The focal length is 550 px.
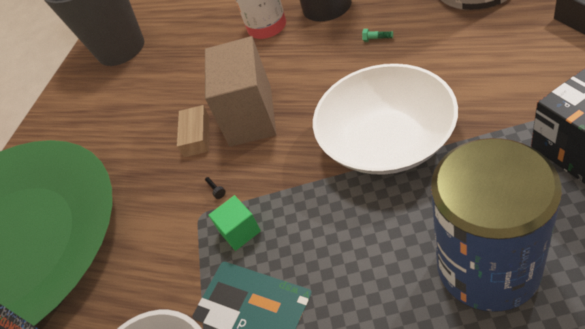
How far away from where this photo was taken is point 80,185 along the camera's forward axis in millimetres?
556

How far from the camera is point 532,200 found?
31.7 centimetres

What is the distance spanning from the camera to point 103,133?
614 millimetres

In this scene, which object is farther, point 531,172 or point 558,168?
point 558,168

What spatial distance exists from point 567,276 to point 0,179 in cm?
54.8

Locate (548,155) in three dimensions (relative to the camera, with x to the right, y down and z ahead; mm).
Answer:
(211, -8, 456)

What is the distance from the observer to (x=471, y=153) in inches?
13.66

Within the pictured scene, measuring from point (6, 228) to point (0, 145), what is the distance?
1625mm

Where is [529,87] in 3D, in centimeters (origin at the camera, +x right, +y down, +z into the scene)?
(21.9, -7.2, 51.1)

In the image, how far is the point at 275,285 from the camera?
1.464 feet

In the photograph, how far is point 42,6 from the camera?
254.1cm

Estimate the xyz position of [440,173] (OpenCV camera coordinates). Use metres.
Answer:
(0.092, 0.005, 0.343)

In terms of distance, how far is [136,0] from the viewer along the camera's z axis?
30.39 inches

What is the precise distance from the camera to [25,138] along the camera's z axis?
0.641 metres

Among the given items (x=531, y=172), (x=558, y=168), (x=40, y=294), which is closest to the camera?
(x=531, y=172)

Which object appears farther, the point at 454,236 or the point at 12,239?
the point at 12,239

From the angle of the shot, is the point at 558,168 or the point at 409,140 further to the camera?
the point at 409,140

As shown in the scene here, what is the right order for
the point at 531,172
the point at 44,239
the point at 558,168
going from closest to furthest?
the point at 531,172 → the point at 558,168 → the point at 44,239

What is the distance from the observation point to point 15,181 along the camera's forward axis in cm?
58.8

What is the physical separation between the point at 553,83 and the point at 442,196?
9.77 inches

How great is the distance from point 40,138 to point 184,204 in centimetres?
22.9

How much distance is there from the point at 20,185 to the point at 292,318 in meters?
0.343

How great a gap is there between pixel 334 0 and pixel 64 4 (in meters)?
0.297
